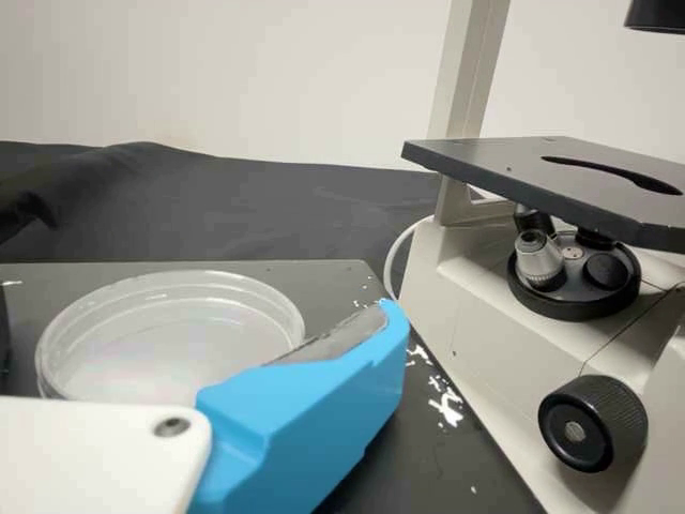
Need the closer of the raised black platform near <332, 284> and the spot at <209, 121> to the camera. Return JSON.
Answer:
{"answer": "raised black platform near <332, 284>"}
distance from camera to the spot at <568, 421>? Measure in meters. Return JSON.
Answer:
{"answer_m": 0.233}
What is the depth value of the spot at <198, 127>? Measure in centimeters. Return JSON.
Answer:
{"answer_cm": 93.5}
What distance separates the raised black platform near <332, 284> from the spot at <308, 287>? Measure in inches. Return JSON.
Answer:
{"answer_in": 0.5}
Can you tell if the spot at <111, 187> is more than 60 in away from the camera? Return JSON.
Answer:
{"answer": false}
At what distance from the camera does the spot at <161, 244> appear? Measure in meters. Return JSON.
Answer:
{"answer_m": 0.542}
